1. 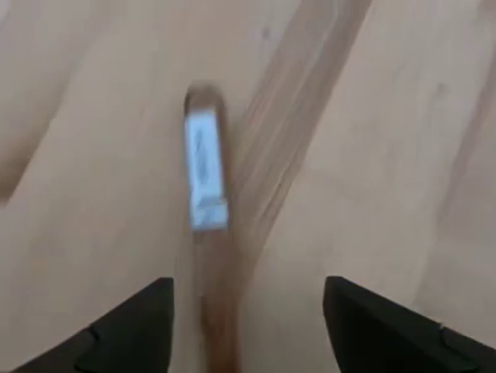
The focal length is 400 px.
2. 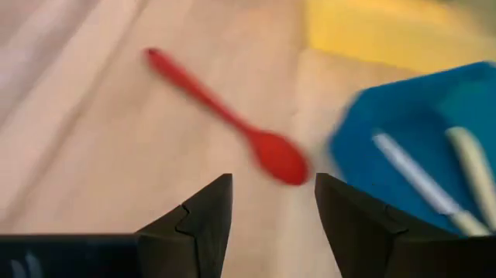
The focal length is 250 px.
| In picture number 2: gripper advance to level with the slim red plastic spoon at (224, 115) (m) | 0.14 |
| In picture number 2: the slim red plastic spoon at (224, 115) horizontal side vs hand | left |
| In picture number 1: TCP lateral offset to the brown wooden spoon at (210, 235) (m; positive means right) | -0.01 |
